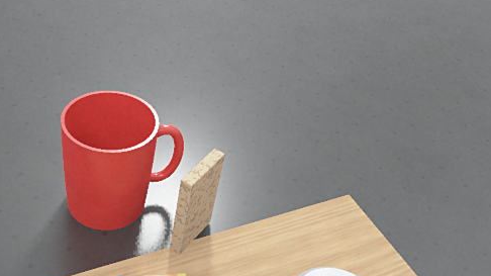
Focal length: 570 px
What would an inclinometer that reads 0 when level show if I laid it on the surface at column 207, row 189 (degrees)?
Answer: 90
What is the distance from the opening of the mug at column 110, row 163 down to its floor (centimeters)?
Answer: 10.0
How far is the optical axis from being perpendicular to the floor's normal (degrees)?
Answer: 39
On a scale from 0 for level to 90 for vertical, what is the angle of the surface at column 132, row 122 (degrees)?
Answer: 88
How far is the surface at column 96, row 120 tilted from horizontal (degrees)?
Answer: 88
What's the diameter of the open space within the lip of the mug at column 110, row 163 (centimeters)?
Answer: 8.2
